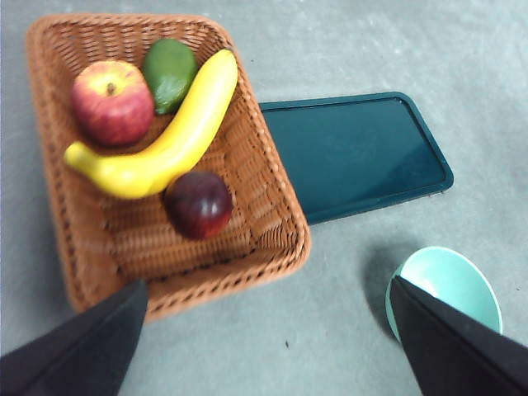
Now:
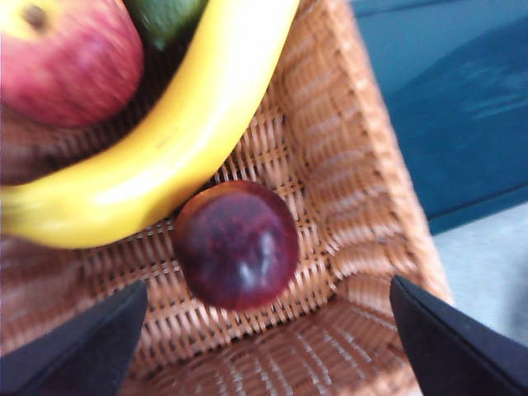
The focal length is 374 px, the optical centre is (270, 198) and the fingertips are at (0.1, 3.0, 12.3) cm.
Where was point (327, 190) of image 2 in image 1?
[249, 188]
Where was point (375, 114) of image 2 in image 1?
[269, 144]
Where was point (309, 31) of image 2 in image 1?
[238, 109]
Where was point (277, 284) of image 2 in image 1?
[220, 214]
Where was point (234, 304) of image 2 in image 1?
[196, 222]
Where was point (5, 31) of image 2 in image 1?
[96, 91]
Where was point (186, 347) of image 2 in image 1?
[166, 270]
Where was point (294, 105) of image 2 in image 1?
[231, 146]
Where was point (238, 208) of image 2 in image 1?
[200, 175]
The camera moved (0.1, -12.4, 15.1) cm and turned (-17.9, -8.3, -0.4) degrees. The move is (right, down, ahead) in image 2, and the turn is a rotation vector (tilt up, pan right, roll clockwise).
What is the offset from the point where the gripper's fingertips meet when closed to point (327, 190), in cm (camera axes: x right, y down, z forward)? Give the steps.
Match in image 1: (249, 188)
Lens distortion: small
Without the rotation = (249, 188) rotated by (17.9, 8.3, 0.4) degrees = (305, 66)
Shift in y = 66 - 190 = -124 px
Pixels from centre = 66 - 198 = -132 px
Depth = (focal length * move down - pixels from centre * move ahead) / shift = (374 * (-12.4) - (-132) * 15.1) / (-124) = (-4637.6 - (-1993.2)) / (-124) = -2644.4 / (-124) = 21.3 cm
Right of the camera = (x - centre x) * depth / focal length = (327 - 270) * 21.3 / 374 = 3.2 cm
Down from the camera = (y - centre y) * depth / focal length = (190 - 198) * 21.3 / 374 = -0.5 cm
From the fingertips = (right, down, depth) - fingertips = (3.2, -0.5, 21.3) - (0.1, 3.0, 12.3) = (3.1, -3.5, 9.0) cm
Would closing now pinch that exact spot? no
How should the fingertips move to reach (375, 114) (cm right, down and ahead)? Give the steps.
Match in image 1: (269, 144)
Lens distortion: small
Without the rotation = (269, 144) rotated by (17.9, 8.3, 0.4) degrees = (328, 13)
Shift in y = 13 - 114 = -101 px
Pixels from centre = 13 - 198 = -185 px
Depth = (focal length * move down - pixels from centre * move ahead) / shift = (374 * (-12.4) - (-185) * 15.1) / (-101) = (-4637.6 - (-2793.5)) / (-101) = -1844.1 / (-101) = 18.3 cm
Right of the camera = (x - centre x) * depth / focal length = (375 - 270) * 18.3 / 374 = 5.1 cm
Down from the camera = (y - centre y) * depth / focal length = (114 - 198) * 18.3 / 374 = -4.1 cm
From the fingertips = (right, down, depth) - fingertips = (5.1, -4.1, 18.3) - (0.1, 3.0, 12.3) = (5.0, -7.1, 6.0) cm
Would closing now pinch that exact spot? no
